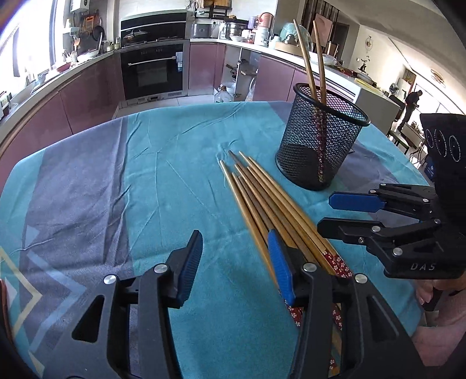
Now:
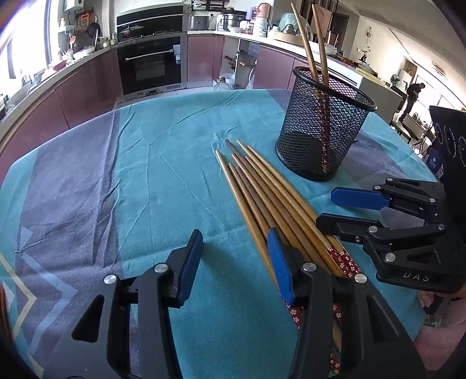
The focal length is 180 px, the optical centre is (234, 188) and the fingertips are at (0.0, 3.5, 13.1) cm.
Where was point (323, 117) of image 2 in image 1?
[320, 131]
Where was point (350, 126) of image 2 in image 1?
[344, 140]
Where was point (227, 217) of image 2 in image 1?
[231, 222]
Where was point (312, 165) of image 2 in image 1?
[310, 175]
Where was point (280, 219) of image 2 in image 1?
[279, 225]
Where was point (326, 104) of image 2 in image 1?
[323, 120]
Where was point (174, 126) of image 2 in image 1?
[180, 136]
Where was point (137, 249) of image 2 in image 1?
[148, 250]
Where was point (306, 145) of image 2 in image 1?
[304, 157]
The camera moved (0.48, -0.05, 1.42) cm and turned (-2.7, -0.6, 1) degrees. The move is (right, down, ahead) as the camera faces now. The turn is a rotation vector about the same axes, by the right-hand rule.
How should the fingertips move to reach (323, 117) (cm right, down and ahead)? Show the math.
Same point in image 1: (320, 131)
Lens distortion: too large to triangulate
Estimated depth ~ 12.7 cm
Right of the camera ~ 7.4 cm
Down from the camera ~ -5.8 cm
Offset = (right, down, depth) - fingertips = (7.4, -5.8, 12.7) - (0.0, 3.5, 13.1) = (7.4, -9.3, -0.4) cm
Between the fingers? no
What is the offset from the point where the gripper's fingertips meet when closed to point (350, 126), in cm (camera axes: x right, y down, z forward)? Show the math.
Same point in image 1: (344, 140)
Lens distortion: too large to triangulate
Estimated depth ~ 12.4 cm
Right of the camera ~ 10.0 cm
Down from the camera ~ -5.3 cm
Offset = (right, down, depth) - fingertips = (10.0, -5.3, 12.4) - (0.0, 3.5, 13.1) = (10.0, -8.8, -0.7) cm
Between the fingers? no
